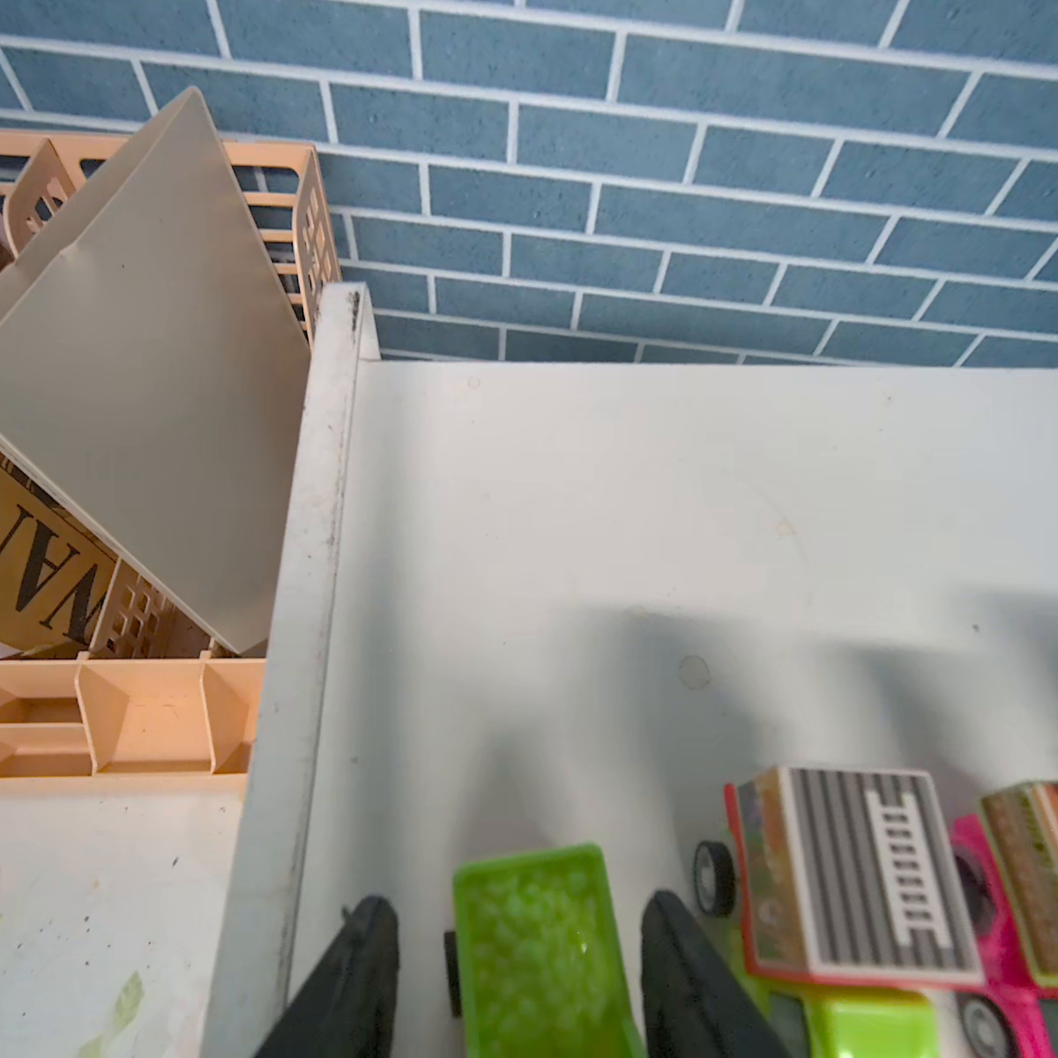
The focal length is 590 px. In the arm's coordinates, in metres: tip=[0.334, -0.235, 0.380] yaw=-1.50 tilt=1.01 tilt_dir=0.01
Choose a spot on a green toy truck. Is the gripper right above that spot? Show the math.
Green toy truck: pixel (537, 951)
Going straight down, the gripper lands at: (518, 902)
Gap right in the image ~ 0.004 m
Gap up in the image ~ -0.006 m
Image right, in the arm's axes = (cos(yaw), sin(yaw)) = (cos(-1.50), sin(-1.50)) = (0.071, -0.997)
Image up, in the arm's axes = (-sin(yaw), cos(yaw)) = (0.997, 0.071)
Move = gap right * image right + gap up * image up = 0.004 * (0.071, -0.997) + (-0.006) * (0.997, 0.071) = (-0.006, -0.004) m
Goal = tip + move = (0.334, -0.235) + (-0.006, -0.004) = (0.328, -0.239) m
Distance to move = sqrt((-0.006)**2 + (-0.004)**2) = 0.007 m
Lined up (within 0.02 m)? 0.007 < 0.02, so yes
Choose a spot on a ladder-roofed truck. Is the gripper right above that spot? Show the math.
Ladder-roofed truck: pixel (850, 880)
Going straight down, the gripper lands at: (518, 902)
Gap right in the image ~ 0.051 m
Gap up in the image ~ 0.002 m
Image right, in the arm's axes = (cos(yaw), sin(yaw)) = (cos(-1.50), sin(-1.50)) = (0.071, -0.997)
Image up, in the arm's axes = (-sin(yaw), cos(yaw)) = (0.997, 0.071)
Move = gap right * image right + gap up * image up = 0.051 * (0.071, -0.997) + 0.002 * (0.997, 0.071) = (0.006, -0.051) m
Goal = tip + move = (0.334, -0.235) + (0.006, -0.051) = (0.340, -0.286) m
Distance to move = sqrt(0.006**2 + (-0.051)**2) = 0.051 m
Lined up (within 0.02 m)? 0.051 >= 0.02, so no
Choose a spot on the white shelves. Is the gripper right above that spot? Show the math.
White shelves: pixel (699, 505)
Going straight down, the gripper lands at: (518, 902)
Gap right in the image ~ 0.056 m
Gap up in the image ~ 0.096 m
Image right, in the arm's axes = (cos(yaw), sin(yaw)) = (cos(-1.50), sin(-1.50)) = (0.071, -0.997)
Image up, in the arm's axes = (-sin(yaw), cos(yaw)) = (0.997, 0.071)
Move = gap right * image right + gap up * image up = 0.056 * (0.071, -0.997) + 0.096 * (0.997, 0.071) = (0.100, -0.049) m
Goal = tip + move = (0.334, -0.235) + (0.100, -0.049) = (0.434, -0.284) m
Distance to move = sqrt(0.100**2 + (-0.049)**2) = 0.111 m
Lined up (within 0.02 m)? 0.111 >= 0.02, so no
